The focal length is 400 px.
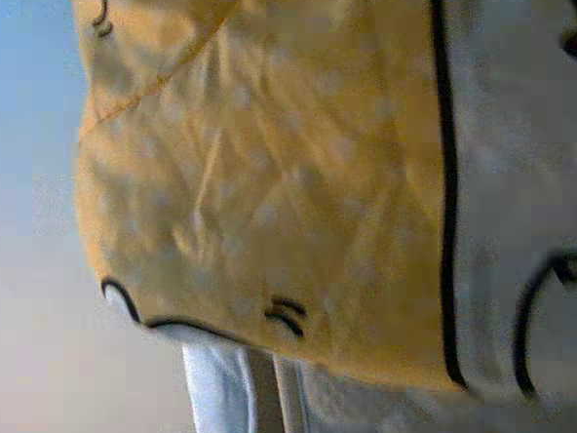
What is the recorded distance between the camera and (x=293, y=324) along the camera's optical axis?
9.8 centimetres

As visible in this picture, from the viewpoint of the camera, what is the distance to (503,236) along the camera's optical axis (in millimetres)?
82

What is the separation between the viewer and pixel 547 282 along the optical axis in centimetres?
7.9

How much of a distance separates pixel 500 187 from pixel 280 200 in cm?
4.8

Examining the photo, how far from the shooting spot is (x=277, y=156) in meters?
0.097

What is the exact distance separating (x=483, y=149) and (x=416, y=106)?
0.055 ft

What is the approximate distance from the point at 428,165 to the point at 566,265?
3.2 centimetres

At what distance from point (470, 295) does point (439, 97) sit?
4.3 cm

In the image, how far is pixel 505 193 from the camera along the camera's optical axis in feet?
0.267

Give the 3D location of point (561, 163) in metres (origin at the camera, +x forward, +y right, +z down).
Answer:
(0.078, 0.053, -0.010)

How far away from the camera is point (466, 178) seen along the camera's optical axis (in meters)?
0.084

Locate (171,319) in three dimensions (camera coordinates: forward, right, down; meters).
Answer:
(0.115, -0.034, 0.030)

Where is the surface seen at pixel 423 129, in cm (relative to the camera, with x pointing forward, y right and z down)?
(8.7, 2.9, -1.9)

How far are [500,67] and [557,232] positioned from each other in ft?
0.121

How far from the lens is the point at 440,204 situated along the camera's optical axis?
87mm

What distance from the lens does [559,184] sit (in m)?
0.078

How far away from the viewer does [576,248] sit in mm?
76
